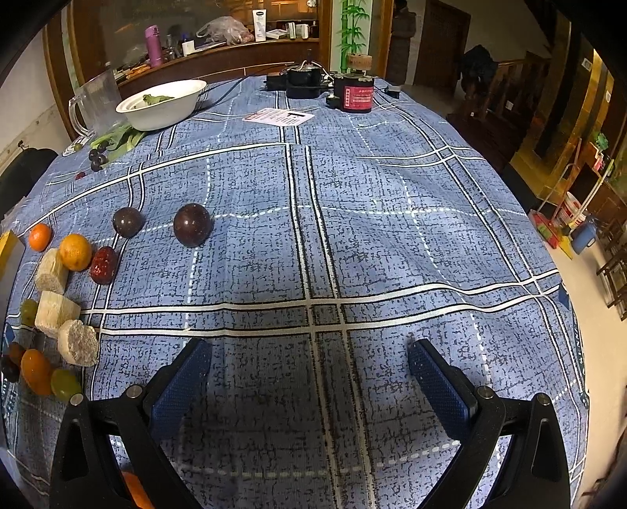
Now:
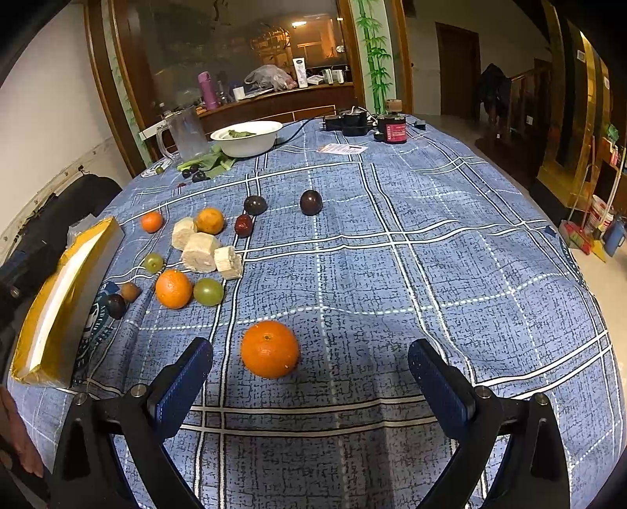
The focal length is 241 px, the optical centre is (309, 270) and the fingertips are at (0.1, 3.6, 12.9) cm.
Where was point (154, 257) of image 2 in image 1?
[28, 306]
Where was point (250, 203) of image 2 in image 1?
[118, 222]
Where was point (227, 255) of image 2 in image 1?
[66, 344]
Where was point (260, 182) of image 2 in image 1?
[143, 178]
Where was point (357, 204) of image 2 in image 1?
[268, 225]
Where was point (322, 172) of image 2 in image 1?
[227, 159]
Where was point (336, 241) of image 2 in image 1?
[216, 316]
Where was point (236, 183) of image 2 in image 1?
[117, 180]
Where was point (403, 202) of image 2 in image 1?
[348, 232]
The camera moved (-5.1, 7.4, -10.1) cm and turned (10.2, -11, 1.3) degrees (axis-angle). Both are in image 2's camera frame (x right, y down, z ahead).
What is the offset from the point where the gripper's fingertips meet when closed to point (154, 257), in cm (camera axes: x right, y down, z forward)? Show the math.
In image 1: (28, 306)
Lens distortion: too large to triangulate
Depth by eye ≈ 23.2 cm
Right of the camera ≈ -17.6 cm
Down from the camera ≈ -1.5 cm
From the fingertips = (right, down, depth) − fingertips = (-17.6, -1.5, 23.2) − (0.1, 3.6, 12.9) = (-17.7, -5.1, 10.3) cm
If I closed now, would that point be between the fingertips? no
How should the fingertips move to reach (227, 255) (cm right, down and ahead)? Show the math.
In image 1: (66, 344)
Lens distortion: too large to triangulate
Depth by eye ≈ 19.6 cm
Right of the camera ≈ -7.0 cm
Down from the camera ≈ -1.3 cm
From the fingertips = (right, down, depth) − fingertips = (-7.0, -1.3, 19.6) − (0.1, 3.6, 12.9) = (-7.1, -4.9, 6.7) cm
If I closed now, would that point be between the fingertips? no
